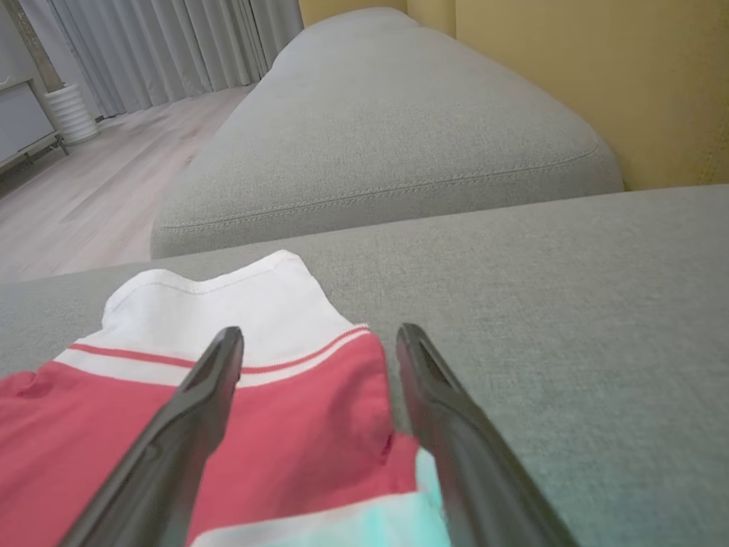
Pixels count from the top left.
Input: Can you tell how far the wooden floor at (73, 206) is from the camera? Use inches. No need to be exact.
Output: Approximately 61 inches.
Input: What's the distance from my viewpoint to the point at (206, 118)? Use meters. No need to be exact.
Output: Approximately 2.45 meters.
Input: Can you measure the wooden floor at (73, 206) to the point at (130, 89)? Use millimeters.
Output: Approximately 2159 millimeters.
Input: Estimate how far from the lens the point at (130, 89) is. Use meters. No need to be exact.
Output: Approximately 3.13 meters.
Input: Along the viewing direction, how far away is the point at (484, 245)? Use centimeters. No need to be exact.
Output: Approximately 24 centimeters.
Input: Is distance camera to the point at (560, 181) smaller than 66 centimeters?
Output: Yep.
